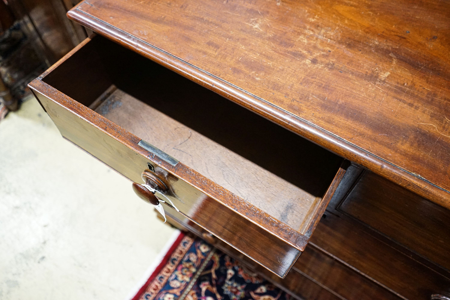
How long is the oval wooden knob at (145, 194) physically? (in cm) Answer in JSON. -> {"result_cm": 5}
